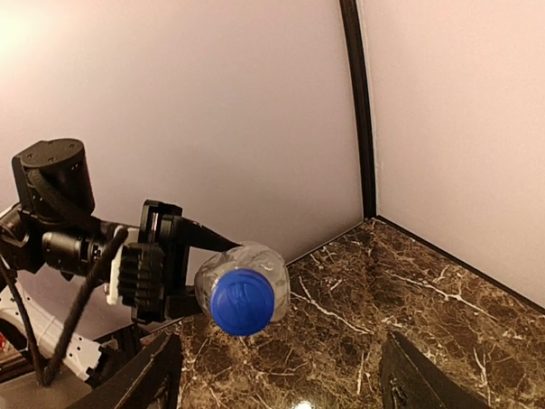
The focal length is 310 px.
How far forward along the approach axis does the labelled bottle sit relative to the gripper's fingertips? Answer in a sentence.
The fingertips would come level with the labelled bottle after a forward move of 1.6 inches.
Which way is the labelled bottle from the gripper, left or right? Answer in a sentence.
With respect to the fingers, the labelled bottle is located on the left.
